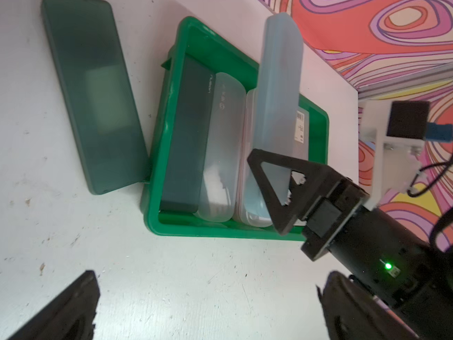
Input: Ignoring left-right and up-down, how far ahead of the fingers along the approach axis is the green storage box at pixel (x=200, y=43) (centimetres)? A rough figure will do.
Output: ~28 cm.
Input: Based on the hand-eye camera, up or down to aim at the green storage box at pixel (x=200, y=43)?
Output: Up.
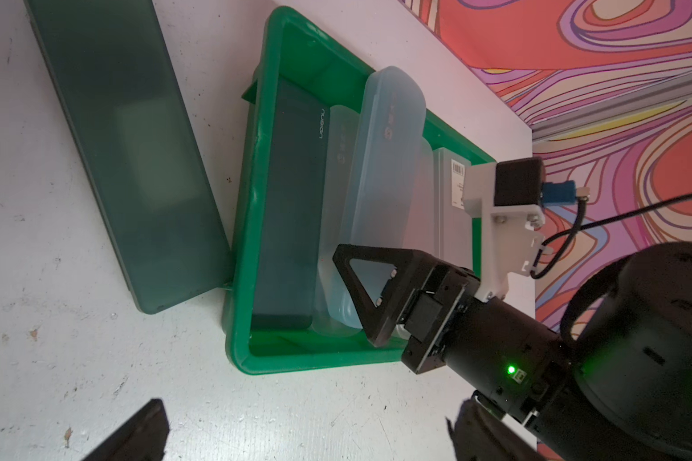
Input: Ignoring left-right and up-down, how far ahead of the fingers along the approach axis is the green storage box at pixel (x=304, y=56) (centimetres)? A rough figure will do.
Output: ~23 cm.
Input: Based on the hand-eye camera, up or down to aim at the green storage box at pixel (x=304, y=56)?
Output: Up.
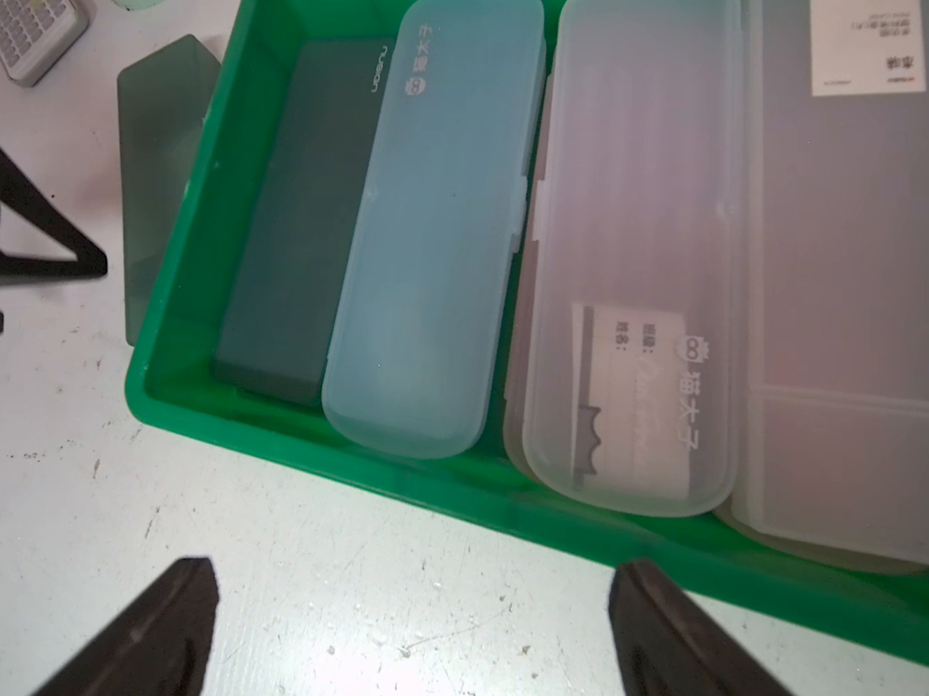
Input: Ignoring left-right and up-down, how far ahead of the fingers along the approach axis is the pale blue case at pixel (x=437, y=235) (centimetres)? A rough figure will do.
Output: ~15 cm.
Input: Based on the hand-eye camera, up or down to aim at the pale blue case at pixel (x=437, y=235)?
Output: Up.
